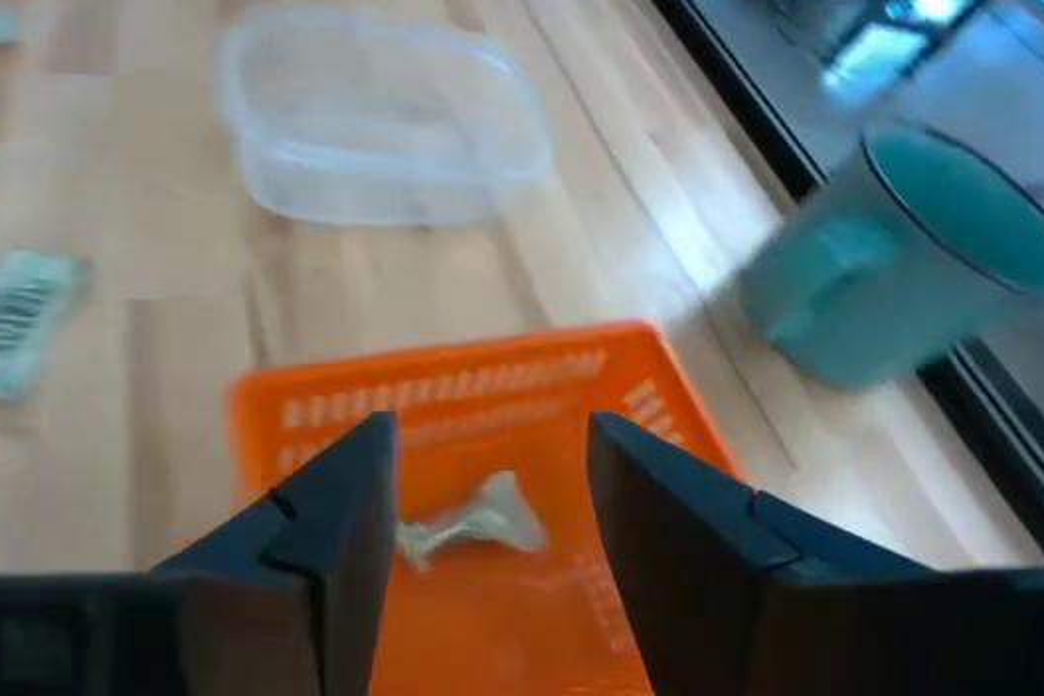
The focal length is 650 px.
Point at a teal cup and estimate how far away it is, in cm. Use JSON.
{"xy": [918, 250], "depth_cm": 26.6}
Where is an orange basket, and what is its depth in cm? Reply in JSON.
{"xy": [505, 623], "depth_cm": 21.2}
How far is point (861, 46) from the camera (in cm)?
298.3
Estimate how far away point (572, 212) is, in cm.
34.9
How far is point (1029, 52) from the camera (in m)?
3.566
